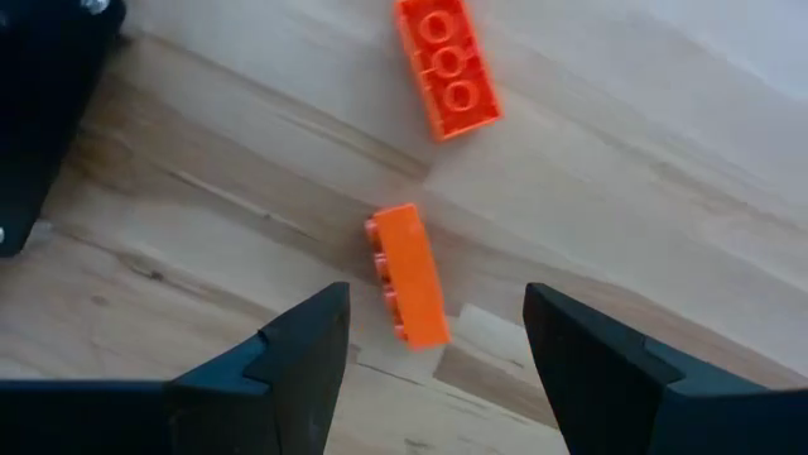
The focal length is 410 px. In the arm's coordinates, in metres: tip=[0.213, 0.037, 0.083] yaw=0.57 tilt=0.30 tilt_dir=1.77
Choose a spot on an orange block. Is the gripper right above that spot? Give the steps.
Orange block: pixel (394, 226)
Spot straight below the gripper: (414, 264)
Error right in the picture ≈ -0.009 m
Error up in the picture ≈ 0.016 m
Picture right, in the arm's axes = (cos(yaw), sin(yaw)) = (cos(0.57), sin(0.57)) = (0.842, 0.540)
Picture up, in the arm's axes = (-sin(yaw), cos(yaw)) = (-0.540, 0.842)
Move = error right · picture right + error up · picture up = -0.009 · (0.842, 0.540) + 0.016 · (-0.540, 0.842) = (-0.016, 0.009) m
Goal = tip + move = (0.213, 0.037) + (-0.016, 0.009) = (0.197, 0.046) m
Length of the move = √((-0.016)² + 0.009²) = 0.018 m
Lined up (within 0.02 m)? 0.018 < 0.02, so yes
